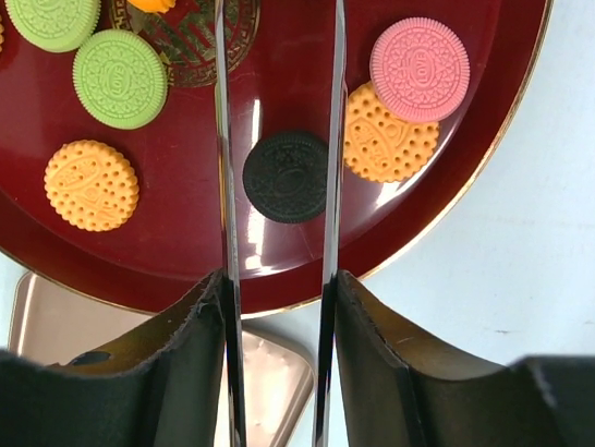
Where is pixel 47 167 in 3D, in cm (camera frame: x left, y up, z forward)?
(12.6, 2.8, 20.9)

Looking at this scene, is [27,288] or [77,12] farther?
[27,288]

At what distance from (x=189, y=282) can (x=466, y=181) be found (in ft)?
0.501

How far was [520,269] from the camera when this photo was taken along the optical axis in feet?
0.764

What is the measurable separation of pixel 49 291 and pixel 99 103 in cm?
12.3

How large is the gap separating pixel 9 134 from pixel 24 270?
8.3 cm

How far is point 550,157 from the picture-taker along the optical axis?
21.1 centimetres

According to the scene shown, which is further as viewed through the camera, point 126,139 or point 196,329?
point 126,139

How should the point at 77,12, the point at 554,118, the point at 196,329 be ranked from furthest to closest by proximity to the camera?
the point at 554,118
the point at 77,12
the point at 196,329

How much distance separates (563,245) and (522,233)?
23 mm

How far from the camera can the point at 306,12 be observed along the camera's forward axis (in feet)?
0.624

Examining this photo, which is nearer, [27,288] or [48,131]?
[48,131]

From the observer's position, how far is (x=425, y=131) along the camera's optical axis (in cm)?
19.5

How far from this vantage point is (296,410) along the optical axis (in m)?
0.269

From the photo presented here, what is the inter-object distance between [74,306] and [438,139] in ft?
0.743

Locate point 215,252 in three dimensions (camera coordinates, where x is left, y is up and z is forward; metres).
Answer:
(0.045, -0.016, 0.232)

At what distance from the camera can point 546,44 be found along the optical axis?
7.65 inches

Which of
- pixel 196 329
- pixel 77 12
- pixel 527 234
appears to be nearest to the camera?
pixel 196 329

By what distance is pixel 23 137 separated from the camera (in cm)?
21.4

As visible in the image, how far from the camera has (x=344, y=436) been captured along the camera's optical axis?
0.204ft

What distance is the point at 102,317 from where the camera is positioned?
25.4 cm

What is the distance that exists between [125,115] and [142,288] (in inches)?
3.63

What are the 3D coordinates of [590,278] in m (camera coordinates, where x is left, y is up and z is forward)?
(-0.158, -0.030, 0.233)
